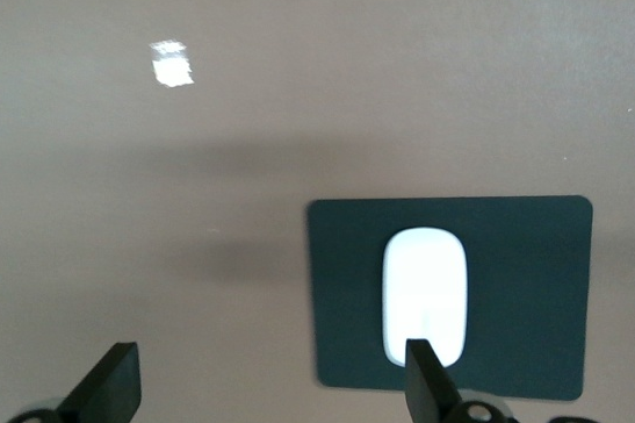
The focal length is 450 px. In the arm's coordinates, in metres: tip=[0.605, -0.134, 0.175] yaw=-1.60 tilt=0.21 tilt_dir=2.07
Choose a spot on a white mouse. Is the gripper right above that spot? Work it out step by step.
White mouse: at (424, 271)
Spot straight below the gripper: (333, 212)
Error right in the image ≈ 0.068 m
Error up in the image ≈ -0.042 m
Image right, in the arm's axes = (cos(yaw), sin(yaw)) = (cos(-1.60), sin(-1.60)) = (-0.029, -1.000)
Image up, in the arm's axes = (-sin(yaw), cos(yaw)) = (1.000, -0.029)
Move = error right × image right + error up × image up = 0.068 × (-0.029, -1.000) + (-0.042) × (1.000, -0.029) = (-0.044, -0.067) m
Goal = tip + move = (0.605, -0.134) + (-0.044, -0.067) = (0.561, -0.201) m
Length of the move = √((-0.044)² + (-0.067)²) = 0.080 m
Lined up (within 0.02 m)? 0.080 ≥ 0.02, so no
